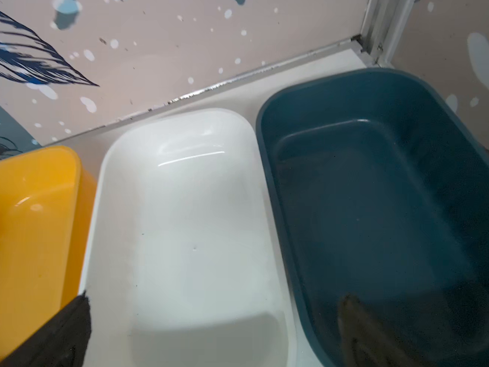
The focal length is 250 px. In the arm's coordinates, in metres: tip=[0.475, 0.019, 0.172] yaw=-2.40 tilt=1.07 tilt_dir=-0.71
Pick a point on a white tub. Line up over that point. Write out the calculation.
White tub: at (190, 303)
Where the gripper would land: (252, 328)
Error right in the image ~ -0.058 m
Error up in the image ~ 0.020 m
Image right, in the arm's axes = (cos(yaw), sin(yaw)) = (cos(-2.40), sin(-2.40)) = (-0.737, -0.675)
Image up, in the arm's axes = (-sin(yaw), cos(yaw)) = (0.675, -0.737)
Move = error right * image right + error up * image up = -0.058 * (-0.737, -0.675) + 0.020 * (0.675, -0.737) = (0.056, 0.024) m
Goal = tip + move = (0.475, 0.019) + (0.056, 0.024) = (0.531, 0.043) m
Length of the move = sqrt(0.056**2 + 0.024**2) = 0.061 m
Already lined up (within 0.02 m)? 0.061 >= 0.02, so no
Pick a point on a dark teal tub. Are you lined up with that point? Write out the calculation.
Dark teal tub: at (406, 225)
Where the gripper would land: (252, 328)
Error right in the image ~ 0.153 m
Error up in the image ~ 0.075 m
Image right, in the arm's axes = (cos(yaw), sin(yaw)) = (cos(-2.40), sin(-2.40)) = (-0.737, -0.675)
Image up, in the arm's axes = (-sin(yaw), cos(yaw)) = (0.675, -0.737)
Move = error right * image right + error up * image up = 0.153 * (-0.737, -0.675) + 0.075 * (0.675, -0.737) = (-0.062, -0.159) m
Goal = tip + move = (0.475, 0.019) + (-0.062, -0.159) = (0.413, -0.140) m
Length of the move = sqrt((-0.062)**2 + (-0.159)**2) = 0.171 m
Lined up (within 0.02 m)? 0.171 >= 0.02, so no
